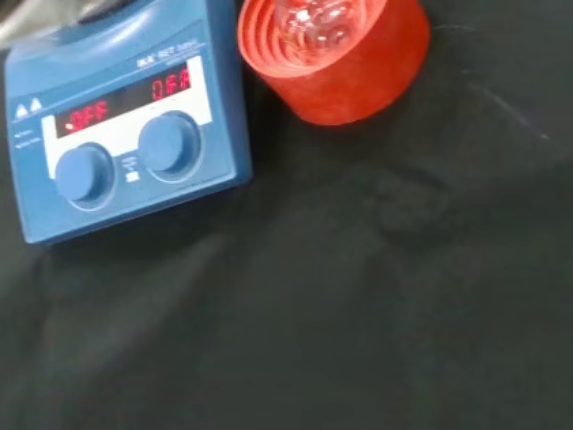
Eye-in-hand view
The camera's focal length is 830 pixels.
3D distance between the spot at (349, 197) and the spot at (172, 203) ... 10.9 centimetres
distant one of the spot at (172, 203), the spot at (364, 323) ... the spot at (172, 203)
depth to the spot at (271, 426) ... 40.4 centimetres
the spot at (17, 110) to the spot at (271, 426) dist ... 27.1 centimetres
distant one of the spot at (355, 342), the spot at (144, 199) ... the spot at (144, 199)
